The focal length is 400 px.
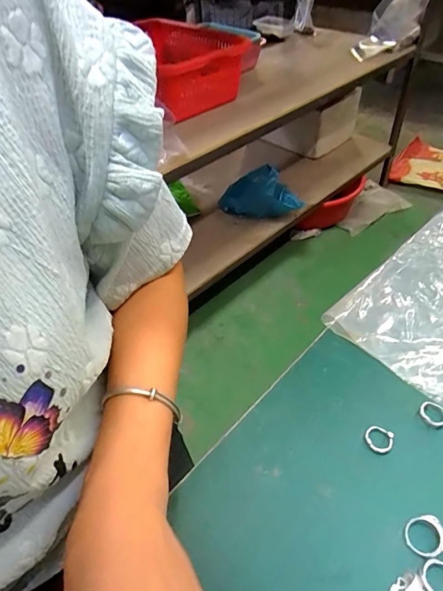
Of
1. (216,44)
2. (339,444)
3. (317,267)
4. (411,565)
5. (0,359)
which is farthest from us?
(317,267)

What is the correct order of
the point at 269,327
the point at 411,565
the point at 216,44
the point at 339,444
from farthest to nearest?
the point at 269,327, the point at 216,44, the point at 339,444, the point at 411,565

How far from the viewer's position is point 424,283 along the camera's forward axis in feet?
1.314

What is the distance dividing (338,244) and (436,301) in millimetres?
1174

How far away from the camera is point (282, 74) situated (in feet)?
3.786

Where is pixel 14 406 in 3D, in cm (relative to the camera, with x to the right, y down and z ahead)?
(-9.5, 5.1, 18.2)

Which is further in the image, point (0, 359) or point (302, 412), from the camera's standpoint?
point (302, 412)

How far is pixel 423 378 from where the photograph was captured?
33.7 centimetres

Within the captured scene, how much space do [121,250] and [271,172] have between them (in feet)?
3.233

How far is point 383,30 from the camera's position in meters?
1.208

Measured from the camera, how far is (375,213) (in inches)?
62.45

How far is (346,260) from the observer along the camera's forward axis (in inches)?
57.52

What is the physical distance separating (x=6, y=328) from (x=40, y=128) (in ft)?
0.330

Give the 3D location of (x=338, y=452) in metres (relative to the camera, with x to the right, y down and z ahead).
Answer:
(0.089, 0.120, 0.301)

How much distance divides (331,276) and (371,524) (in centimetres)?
117.7

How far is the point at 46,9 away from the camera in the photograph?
18.4cm

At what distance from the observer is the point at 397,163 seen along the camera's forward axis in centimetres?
171.5

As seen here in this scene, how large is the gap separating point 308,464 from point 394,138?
82.02 inches

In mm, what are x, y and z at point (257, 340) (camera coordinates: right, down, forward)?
(115, 146, 1274)

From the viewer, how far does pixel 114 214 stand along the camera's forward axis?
9.37 inches

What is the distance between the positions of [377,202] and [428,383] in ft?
4.664

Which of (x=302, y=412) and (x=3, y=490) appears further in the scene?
(x=302, y=412)
